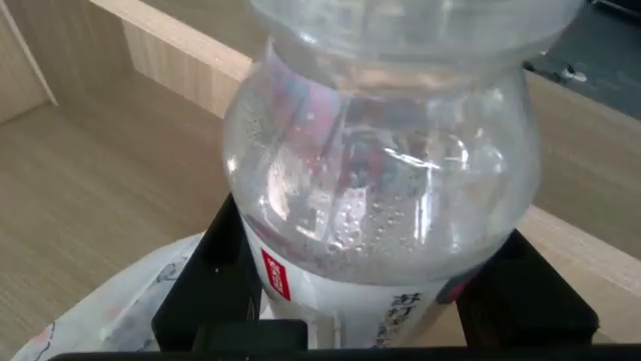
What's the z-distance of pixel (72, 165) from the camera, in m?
0.439 m.
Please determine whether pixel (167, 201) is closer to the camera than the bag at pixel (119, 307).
No.
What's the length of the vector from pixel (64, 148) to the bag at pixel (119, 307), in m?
0.283 m.
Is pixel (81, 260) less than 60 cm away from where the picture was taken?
Yes.
